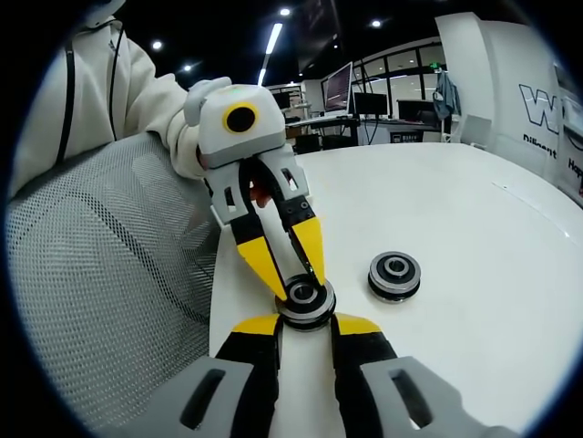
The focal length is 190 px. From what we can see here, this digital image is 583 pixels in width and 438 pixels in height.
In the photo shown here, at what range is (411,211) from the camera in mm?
230

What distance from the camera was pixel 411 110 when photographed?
8.113 feet

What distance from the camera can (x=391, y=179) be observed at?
0.332 m

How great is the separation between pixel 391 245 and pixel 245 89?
7.75 inches

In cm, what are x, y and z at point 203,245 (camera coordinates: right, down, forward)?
(-13.0, 2.8, 23.7)

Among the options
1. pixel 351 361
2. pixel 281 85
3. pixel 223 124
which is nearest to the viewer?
pixel 351 361

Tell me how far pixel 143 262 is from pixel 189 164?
0.141 meters

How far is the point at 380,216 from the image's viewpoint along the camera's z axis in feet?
0.751

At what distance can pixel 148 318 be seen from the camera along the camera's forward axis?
10.6 centimetres

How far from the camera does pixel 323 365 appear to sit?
9.6 cm

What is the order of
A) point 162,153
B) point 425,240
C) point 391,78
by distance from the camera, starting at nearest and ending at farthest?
point 425,240 → point 162,153 → point 391,78

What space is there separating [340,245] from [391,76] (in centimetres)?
455.1

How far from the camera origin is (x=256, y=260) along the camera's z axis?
0.408 feet

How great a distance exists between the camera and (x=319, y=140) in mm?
3355

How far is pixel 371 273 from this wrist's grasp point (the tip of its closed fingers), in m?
0.056

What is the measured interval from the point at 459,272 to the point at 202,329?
0.838 ft

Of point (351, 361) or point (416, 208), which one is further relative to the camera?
point (416, 208)

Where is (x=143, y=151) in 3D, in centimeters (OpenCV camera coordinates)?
(-21.4, -10.0, 18.5)

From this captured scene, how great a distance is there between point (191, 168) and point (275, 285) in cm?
19.6

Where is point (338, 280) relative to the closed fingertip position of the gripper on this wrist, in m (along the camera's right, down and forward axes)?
(0.028, -0.014, 0.031)

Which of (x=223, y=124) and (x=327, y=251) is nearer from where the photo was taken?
(x=223, y=124)

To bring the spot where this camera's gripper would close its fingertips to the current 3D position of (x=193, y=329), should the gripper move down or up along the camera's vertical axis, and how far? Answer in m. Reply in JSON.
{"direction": "down", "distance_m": 0.040}

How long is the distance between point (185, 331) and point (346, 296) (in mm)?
148

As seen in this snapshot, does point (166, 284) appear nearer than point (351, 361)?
No

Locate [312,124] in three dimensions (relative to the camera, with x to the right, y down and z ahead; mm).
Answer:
(52, -407, 715)

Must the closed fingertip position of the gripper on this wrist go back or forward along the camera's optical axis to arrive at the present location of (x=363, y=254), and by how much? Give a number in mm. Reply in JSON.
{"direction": "forward", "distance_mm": 53}

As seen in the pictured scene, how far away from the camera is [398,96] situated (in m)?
2.949
